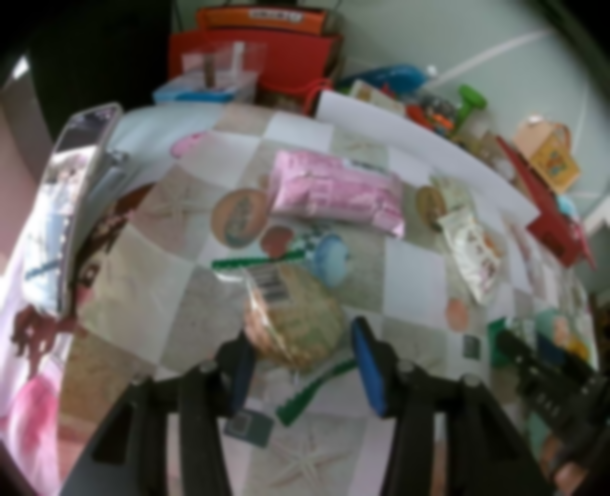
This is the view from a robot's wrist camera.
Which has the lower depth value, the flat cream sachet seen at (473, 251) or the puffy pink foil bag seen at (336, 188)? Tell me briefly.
That's the puffy pink foil bag.
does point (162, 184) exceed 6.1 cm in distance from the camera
Yes
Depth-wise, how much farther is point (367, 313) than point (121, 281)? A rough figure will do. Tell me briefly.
Estimated 4 cm.
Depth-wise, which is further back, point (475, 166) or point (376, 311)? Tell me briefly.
I think point (475, 166).
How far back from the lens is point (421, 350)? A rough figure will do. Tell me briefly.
14 cm, roughly.
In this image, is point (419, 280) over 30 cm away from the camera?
No
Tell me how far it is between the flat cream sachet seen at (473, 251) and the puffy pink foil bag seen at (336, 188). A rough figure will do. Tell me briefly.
Somewhere around 14 cm.
